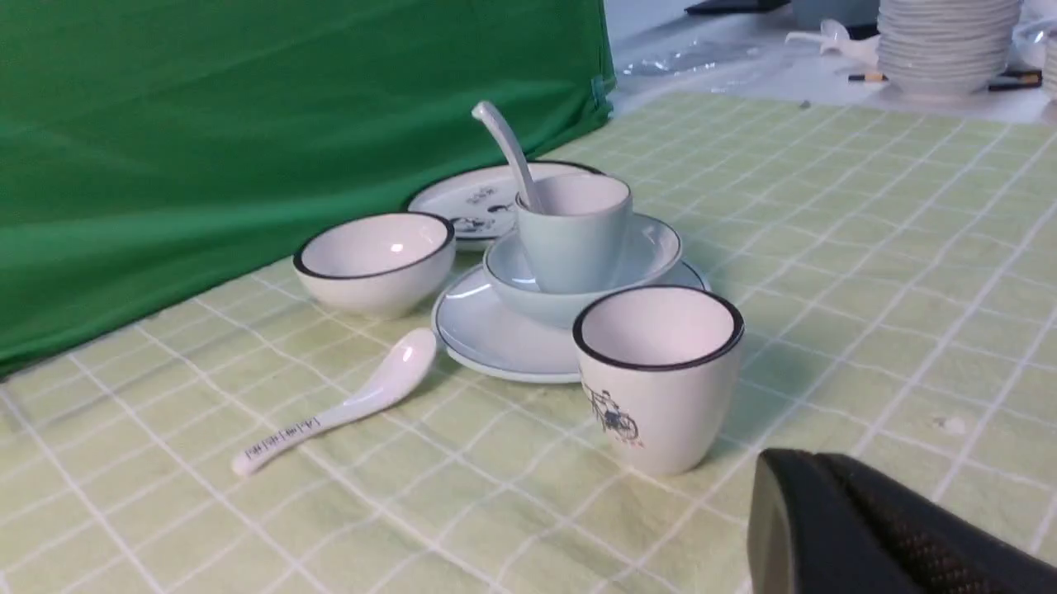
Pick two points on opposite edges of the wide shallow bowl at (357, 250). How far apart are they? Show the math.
Physical size ≈ 10.6 cm
Edge pixels: (295, 265), (452, 265)
Apparent size = 452 - 295 = 157 px
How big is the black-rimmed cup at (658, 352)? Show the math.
Physical size ≈ 9.2 cm
Edge pixels: (658, 285), (658, 473)
Apparent size = 473 - 285 = 188 px
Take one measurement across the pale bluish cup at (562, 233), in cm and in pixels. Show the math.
Physical size ≈ 6.7 cm
Edge pixels: (519, 233), (627, 233)
Apparent size = 627 - 519 = 108 px
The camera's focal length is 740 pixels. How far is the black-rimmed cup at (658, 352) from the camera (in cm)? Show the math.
Distance = focal length · physical size / apparent size = 740 · 9.2 / 188 = 36.2 cm
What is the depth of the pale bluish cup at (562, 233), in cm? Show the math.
Distance = focal length · physical size / apparent size = 740 · 6.7 / 108 = 45.9 cm
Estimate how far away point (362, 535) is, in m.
0.349
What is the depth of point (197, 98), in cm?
58.6
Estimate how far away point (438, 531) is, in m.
0.346
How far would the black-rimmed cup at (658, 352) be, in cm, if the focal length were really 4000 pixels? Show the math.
Distance = focal length · physical size / apparent size = 4000 · 9.2 / 188 = 195.7 cm
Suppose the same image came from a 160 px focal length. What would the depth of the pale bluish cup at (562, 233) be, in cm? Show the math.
Distance = focal length · physical size / apparent size = 160 · 6.7 / 108 = 9.9 cm
